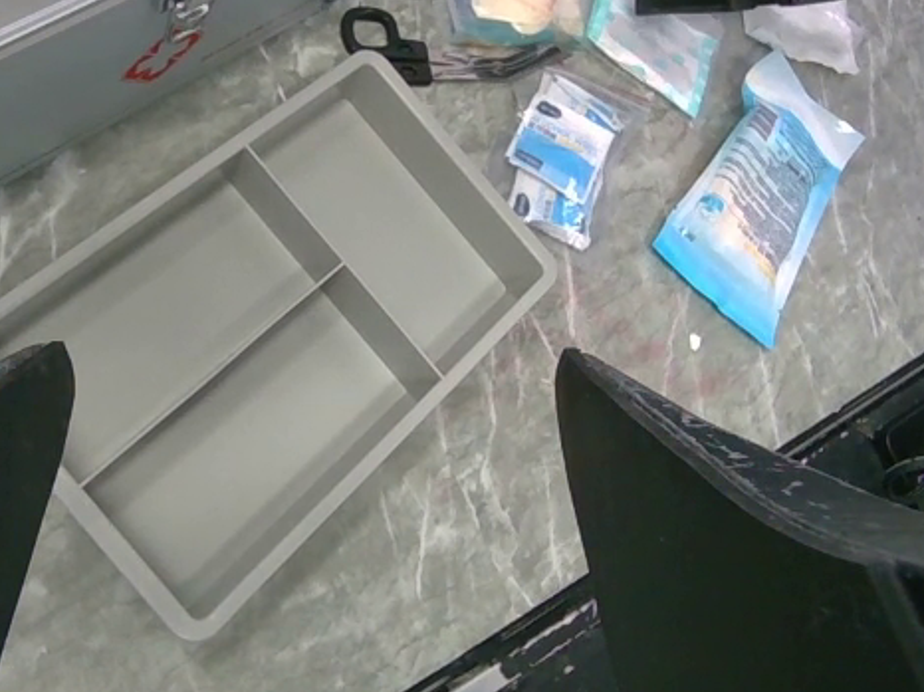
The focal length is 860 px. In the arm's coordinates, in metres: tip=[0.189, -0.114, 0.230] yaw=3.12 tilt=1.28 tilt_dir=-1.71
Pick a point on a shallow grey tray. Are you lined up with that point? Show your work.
Shallow grey tray: at (296, 292)
Going straight down, the gripper lands at: (128, 493)
Gap right in the picture: about 0.067 m
Gap up in the picture: about 0.093 m
Picture right, in the arm's axes = (cos(yaw), sin(yaw)) = (cos(3.12), sin(3.12)) = (-1.000, 0.022)
Picture up, in the arm's axes = (-sin(yaw), cos(yaw)) = (-0.022, -1.000)
Move = gap right * picture right + gap up * picture up = 0.067 * (-1.000, 0.022) + 0.093 * (-0.022, -1.000) = (-0.069, -0.092) m
Target = tip + move = (0.189, -0.114) + (-0.069, -0.092) = (0.120, -0.206) m
Length of the move = sqrt((-0.069)^2 + (-0.092)^2) = 0.115 m
Lined up (within 0.02 m)? 0.115 >= 0.02, so no
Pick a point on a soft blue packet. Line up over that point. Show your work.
Soft blue packet: at (734, 236)
Going straight down, the gripper lands at: (128, 493)
Gap right in the picture: about 0.326 m
Gap up in the picture: about 0.159 m
Picture right, in the arm's axes = (cos(yaw), sin(yaw)) = (cos(3.12), sin(3.12)) = (-1.000, 0.022)
Picture up, in the arm's axes = (-sin(yaw), cos(yaw)) = (-0.022, -1.000)
Move = gap right * picture right + gap up * picture up = 0.326 * (-1.000, 0.022) + 0.159 * (-0.022, -1.000) = (-0.329, -0.152) m
Target = tip + move = (0.189, -0.114) + (-0.329, -0.152) = (-0.140, -0.266) m
Length of the move = sqrt((-0.329)^2 + (-0.152)^2) = 0.362 m
Lined up before the move (within 0.02 m)? 0.362 >= 0.02, so no
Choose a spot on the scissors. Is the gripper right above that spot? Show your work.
Scissors: at (461, 64)
Going straight down, the gripper lands at: (128, 493)
Gap right in the picture: about 0.154 m
Gap up in the picture: about 0.235 m
Picture right, in the arm's axes = (cos(yaw), sin(yaw)) = (cos(3.12), sin(3.12)) = (-1.000, 0.022)
Picture up, in the arm's axes = (-sin(yaw), cos(yaw)) = (-0.022, -1.000)
Move = gap right * picture right + gap up * picture up = 0.154 * (-1.000, 0.022) + 0.235 * (-0.022, -1.000) = (-0.159, -0.232) m
Target = tip + move = (0.189, -0.114) + (-0.159, -0.232) = (0.030, -0.346) m
Length of the move = sqrt((-0.159)^2 + (-0.232)^2) = 0.281 m
Lined up (within 0.02 m)? 0.281 >= 0.02, so no
